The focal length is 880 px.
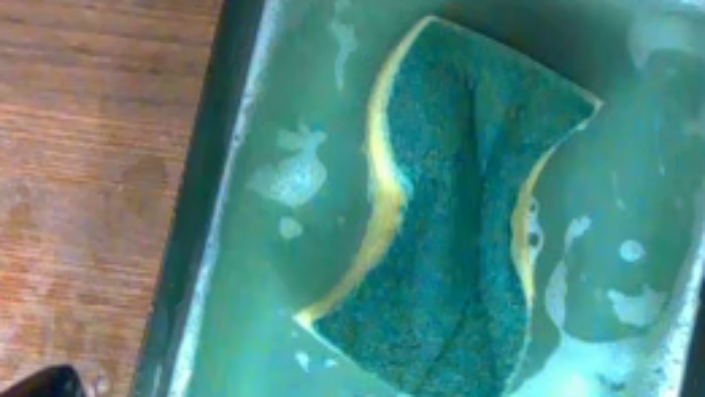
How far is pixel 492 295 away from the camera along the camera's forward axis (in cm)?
24.7

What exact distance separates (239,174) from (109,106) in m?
0.049

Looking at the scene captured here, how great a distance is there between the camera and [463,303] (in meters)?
0.248

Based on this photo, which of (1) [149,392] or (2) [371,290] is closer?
(2) [371,290]

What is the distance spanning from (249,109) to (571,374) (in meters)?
0.145

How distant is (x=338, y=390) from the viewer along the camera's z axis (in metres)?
0.313

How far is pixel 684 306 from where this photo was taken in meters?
0.304

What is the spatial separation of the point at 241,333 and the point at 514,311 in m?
0.109

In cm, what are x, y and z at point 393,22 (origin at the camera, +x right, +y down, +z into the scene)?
(1.4, -6.0, 29.9)

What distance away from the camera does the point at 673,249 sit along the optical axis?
302 mm

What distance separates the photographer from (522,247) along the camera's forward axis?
250 millimetres

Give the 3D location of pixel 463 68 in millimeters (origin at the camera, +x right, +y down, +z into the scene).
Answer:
(30, -35, 237)

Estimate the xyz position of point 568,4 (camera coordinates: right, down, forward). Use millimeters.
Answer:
(74, -67, 293)

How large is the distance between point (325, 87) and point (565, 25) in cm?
8.5

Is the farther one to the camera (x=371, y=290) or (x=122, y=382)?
(x=122, y=382)

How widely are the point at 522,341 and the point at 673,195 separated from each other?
9.1cm

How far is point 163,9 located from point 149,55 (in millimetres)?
16

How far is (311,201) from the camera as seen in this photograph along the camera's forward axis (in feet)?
1.023

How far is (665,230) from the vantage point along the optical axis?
30.1cm

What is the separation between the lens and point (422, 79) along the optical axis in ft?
0.780
